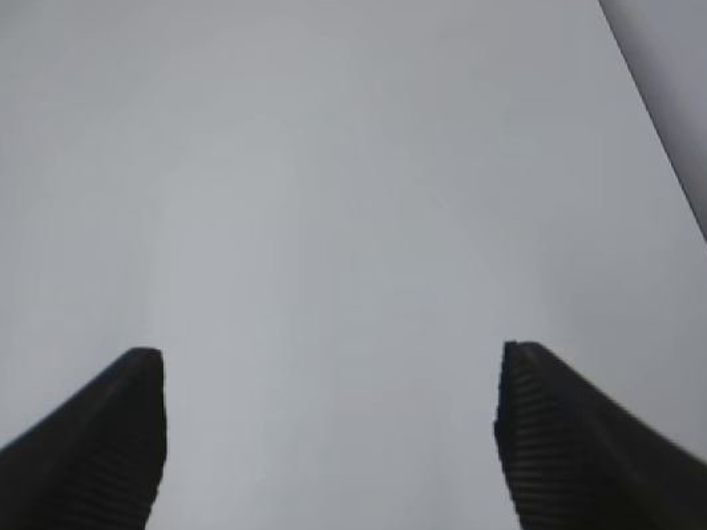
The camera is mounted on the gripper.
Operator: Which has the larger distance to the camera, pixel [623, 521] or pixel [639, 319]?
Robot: Pixel [639, 319]
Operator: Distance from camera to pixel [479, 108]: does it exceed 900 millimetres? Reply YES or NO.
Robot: NO
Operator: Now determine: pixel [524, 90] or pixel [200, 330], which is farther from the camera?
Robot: Pixel [524, 90]
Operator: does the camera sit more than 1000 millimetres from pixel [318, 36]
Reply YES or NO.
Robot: NO
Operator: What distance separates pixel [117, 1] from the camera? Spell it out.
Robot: Five hundred fifty-nine millimetres
